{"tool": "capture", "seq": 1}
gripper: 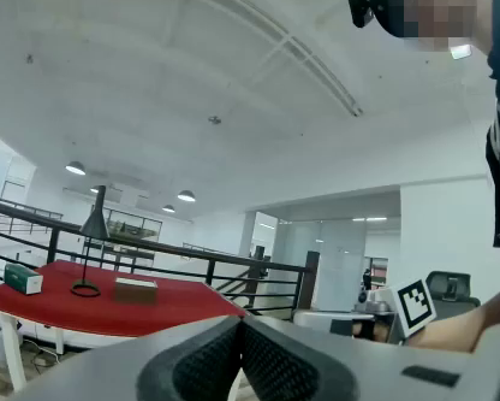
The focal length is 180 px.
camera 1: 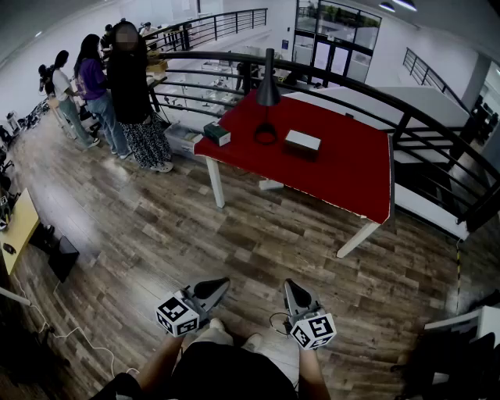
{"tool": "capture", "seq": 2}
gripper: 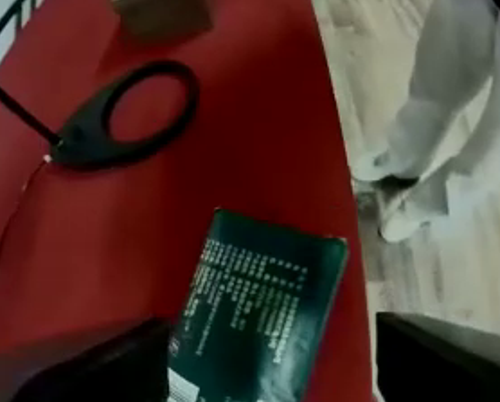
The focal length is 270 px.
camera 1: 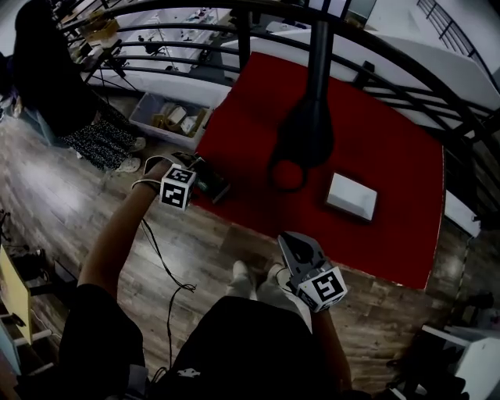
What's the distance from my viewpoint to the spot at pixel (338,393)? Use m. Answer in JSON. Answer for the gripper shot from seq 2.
{"value_m": 0.18}
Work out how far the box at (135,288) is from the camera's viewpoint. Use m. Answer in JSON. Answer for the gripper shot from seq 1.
{"value_m": 0.67}
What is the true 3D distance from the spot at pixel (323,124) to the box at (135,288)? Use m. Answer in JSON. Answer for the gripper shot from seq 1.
{"value_m": 3.67}
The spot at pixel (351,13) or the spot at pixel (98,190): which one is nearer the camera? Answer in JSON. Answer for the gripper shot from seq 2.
{"value": "spot at pixel (98,190)"}
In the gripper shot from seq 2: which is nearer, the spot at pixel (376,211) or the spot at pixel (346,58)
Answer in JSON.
{"value": "spot at pixel (376,211)"}
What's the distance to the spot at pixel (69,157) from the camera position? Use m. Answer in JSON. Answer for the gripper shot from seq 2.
{"value_m": 0.30}
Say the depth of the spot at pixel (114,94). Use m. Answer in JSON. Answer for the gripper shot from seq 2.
{"value_m": 0.33}
